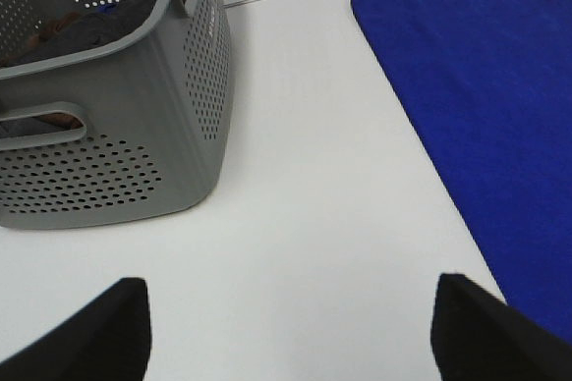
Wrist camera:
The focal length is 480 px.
### how much do we translate the arm in the plane at right angles to the fingers to target the grey perforated basket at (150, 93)
left: 10 cm, up: 1 cm

### The grey perforated basket: how far in front of the fingers, along the direction the hand points?
approx. 25 cm

